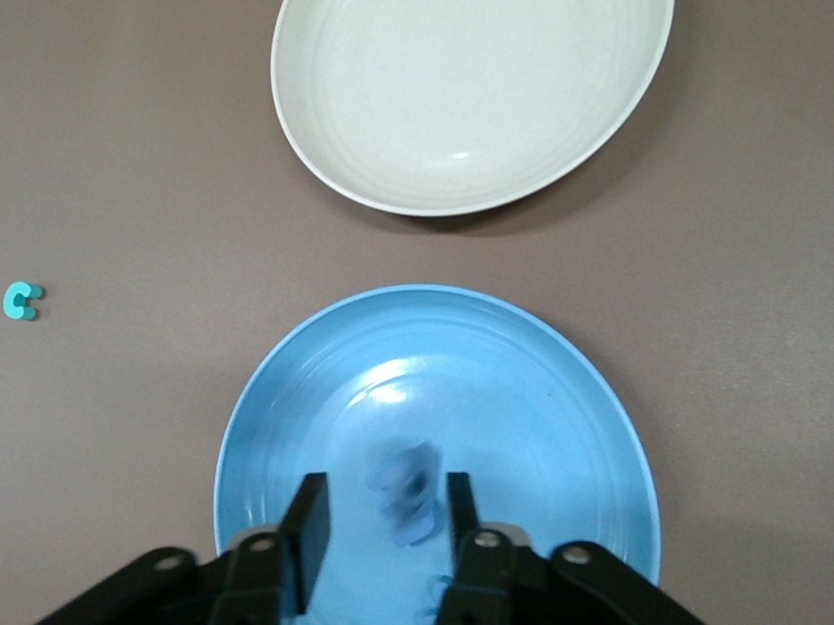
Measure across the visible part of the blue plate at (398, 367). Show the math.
True span ≈ 19.7 cm
Edges: (215, 485), (627, 417)
Apparent span = √((627 - 215)² + (485 - 417)²) = 418 px
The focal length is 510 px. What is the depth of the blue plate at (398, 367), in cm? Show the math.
Depth = focal length · true span / apparent span = 510 · 19.7 / 418 = 24.0 cm
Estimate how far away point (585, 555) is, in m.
0.106
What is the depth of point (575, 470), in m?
0.222
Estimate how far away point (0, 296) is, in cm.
35.5
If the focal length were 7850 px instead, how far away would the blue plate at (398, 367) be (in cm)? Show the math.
Depth = focal length · true span / apparent span = 7850 · 19.7 / 418 = 370.0 cm
